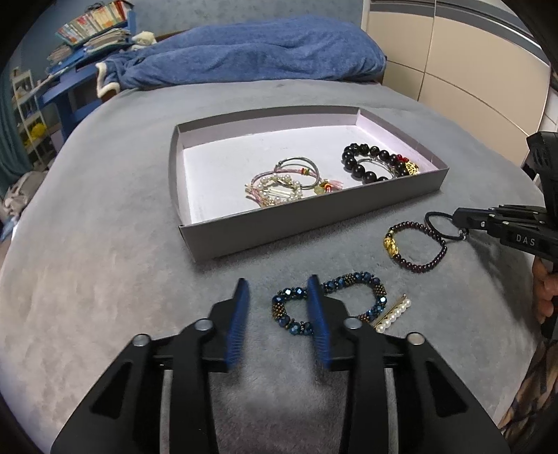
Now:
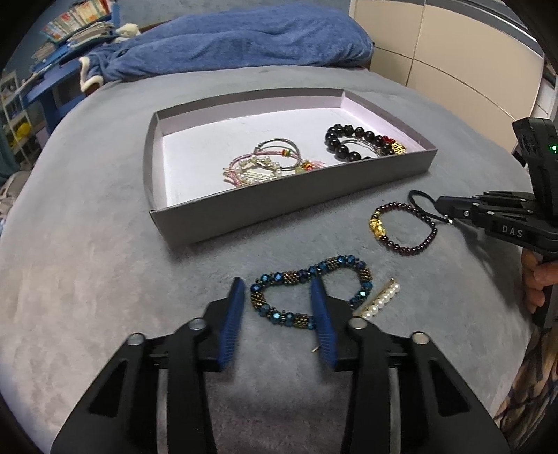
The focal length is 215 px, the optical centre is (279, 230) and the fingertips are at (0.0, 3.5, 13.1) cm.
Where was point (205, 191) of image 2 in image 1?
[230, 209]
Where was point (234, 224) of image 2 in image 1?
[258, 240]
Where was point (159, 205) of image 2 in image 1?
[185, 219]
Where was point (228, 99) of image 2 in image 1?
[247, 115]
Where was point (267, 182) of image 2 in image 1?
[292, 203]
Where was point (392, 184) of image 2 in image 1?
[405, 203]
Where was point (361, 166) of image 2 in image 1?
[377, 187]
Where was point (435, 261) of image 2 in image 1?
[444, 278]
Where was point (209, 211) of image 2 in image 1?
[234, 228]
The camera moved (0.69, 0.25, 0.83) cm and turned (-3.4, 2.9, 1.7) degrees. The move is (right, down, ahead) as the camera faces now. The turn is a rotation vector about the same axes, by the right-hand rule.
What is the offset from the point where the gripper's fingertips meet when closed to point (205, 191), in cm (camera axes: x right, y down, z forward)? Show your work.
Match in image 1: (230, 209)
Lens distortion: too large to triangulate
Depth ≈ 16.1 cm
Right of the camera ≈ -5.8 cm
Down from the camera ≈ -3.1 cm
From the fingertips = (right, down, depth) - fingertips = (-5.8, -3.1, 16.1) - (0.0, 3.5, 13.1) = (-5.8, -6.6, 3.0) cm
Is that point where the fingertips would close? no
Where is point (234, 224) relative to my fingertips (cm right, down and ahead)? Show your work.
Match in image 1: (258, 240)
Lens distortion: small
Without the rotation = (258, 240) rotated by (3.4, -2.9, -1.7) degrees = (247, 228)
Parallax in x = 247 - 234 = 13 px
Pixels from centre = 247 - 279 = -32 px
Depth = (focal length · move right - pixels from centre · move ahead) / parallax = (215 · 0.69 - (-32) · 0.83) / 13 = (148.35 - (-26.56)) / 13 = 174.91 / 13 = 13.5 cm
Right of the camera = (x - centre x) · depth / focal length = (234 - 279) · 13.5 / 215 = -2.8 cm
Down from the camera = (y - centre y) · depth / focal length = (224 - 230) · 13.5 / 215 = -0.4 cm
From the fingertips = (right, down, depth) - fingertips = (-2.8, -0.4, 13.5) - (0.0, 3.5, 13.1) = (-2.8, -3.9, 0.4) cm
Is that point where the fingertips would close? no
